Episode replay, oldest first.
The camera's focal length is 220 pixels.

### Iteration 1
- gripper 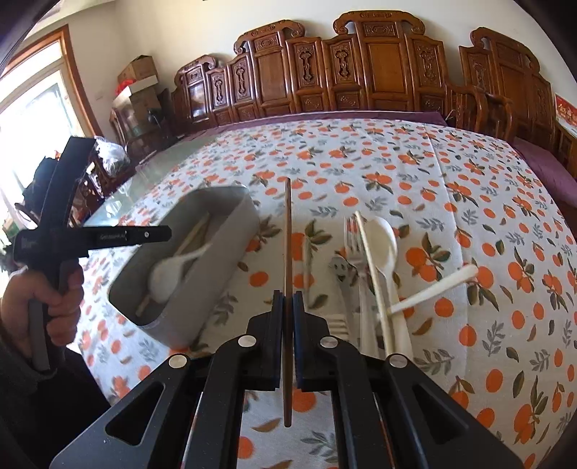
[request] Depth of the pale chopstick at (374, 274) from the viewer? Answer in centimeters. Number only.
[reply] 19.8

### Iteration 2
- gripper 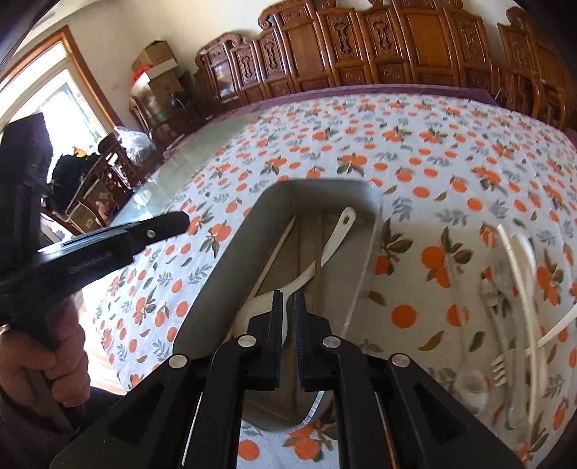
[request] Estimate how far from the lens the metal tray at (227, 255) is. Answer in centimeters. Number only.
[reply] 19.4
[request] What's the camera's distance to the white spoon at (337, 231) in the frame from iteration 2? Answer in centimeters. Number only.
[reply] 21.8
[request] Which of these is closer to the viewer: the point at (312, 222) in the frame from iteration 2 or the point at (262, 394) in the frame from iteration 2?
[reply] point at (262, 394) in the frame from iteration 2

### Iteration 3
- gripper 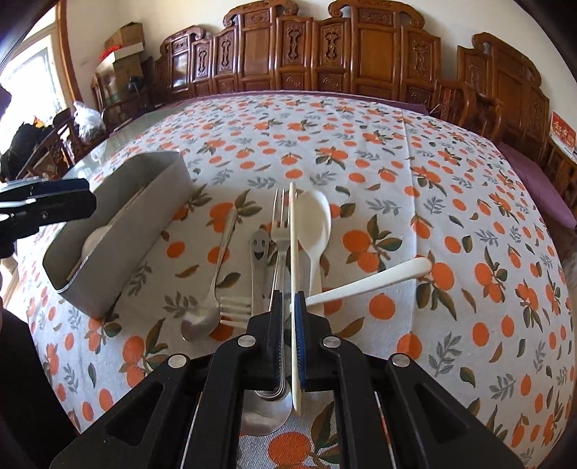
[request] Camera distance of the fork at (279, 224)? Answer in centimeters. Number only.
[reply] 20.8
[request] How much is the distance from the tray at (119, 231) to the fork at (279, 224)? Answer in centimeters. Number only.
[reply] 15.3

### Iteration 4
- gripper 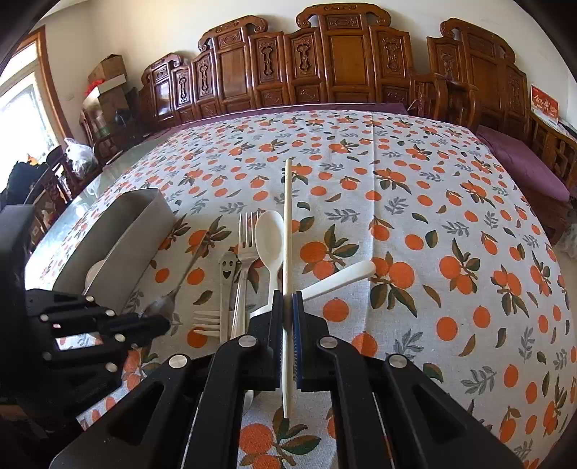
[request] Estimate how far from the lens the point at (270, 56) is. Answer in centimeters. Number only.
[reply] 95.2
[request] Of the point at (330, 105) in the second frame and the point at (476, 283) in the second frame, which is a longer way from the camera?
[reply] point at (330, 105) in the second frame
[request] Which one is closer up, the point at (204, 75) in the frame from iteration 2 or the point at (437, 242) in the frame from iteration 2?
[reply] point at (437, 242) in the frame from iteration 2
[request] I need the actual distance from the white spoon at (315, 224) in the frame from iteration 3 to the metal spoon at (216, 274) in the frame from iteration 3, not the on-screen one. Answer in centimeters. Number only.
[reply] 9.5
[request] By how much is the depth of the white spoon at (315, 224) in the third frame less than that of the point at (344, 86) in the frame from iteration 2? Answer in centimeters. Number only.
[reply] 76.5
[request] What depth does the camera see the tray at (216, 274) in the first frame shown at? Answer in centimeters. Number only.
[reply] 21.9
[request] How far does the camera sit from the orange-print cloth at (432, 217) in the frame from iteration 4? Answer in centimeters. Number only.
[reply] 21.5
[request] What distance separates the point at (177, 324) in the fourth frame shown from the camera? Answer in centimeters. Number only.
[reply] 17.9
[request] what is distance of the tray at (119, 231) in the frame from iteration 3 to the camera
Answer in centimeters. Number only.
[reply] 15.9
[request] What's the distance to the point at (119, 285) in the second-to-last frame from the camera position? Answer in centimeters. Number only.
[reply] 16.5
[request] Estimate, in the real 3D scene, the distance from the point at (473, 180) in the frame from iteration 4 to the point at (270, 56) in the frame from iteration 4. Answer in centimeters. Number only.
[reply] 127.9
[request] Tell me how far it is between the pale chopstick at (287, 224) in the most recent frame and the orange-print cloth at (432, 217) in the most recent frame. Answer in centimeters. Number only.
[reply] 17.9
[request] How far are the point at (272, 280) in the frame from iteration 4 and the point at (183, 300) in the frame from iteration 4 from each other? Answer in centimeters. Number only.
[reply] 9.3
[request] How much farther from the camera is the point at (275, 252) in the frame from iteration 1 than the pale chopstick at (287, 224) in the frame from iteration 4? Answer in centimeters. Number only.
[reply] 10.2
